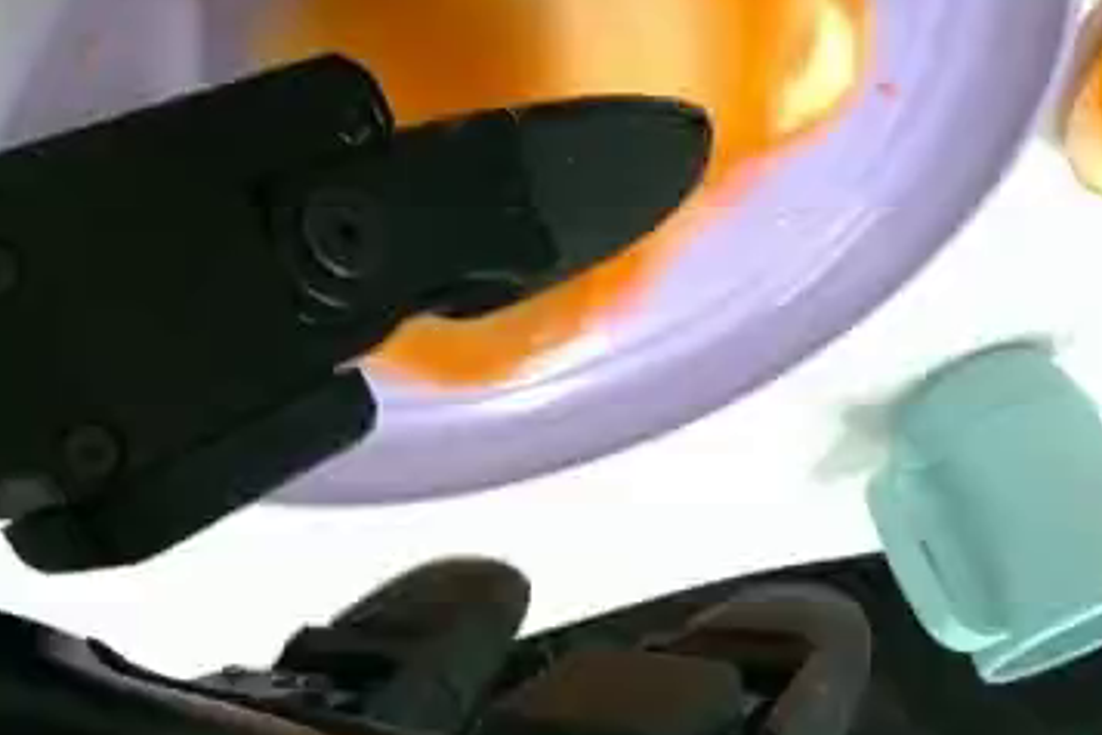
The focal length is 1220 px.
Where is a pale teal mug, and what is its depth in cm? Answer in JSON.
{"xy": [1032, 523], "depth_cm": 38.2}
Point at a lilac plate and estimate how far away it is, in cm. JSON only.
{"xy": [939, 41], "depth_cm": 23.6}
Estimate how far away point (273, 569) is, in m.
0.36
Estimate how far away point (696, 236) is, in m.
0.28
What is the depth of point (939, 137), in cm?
25.6
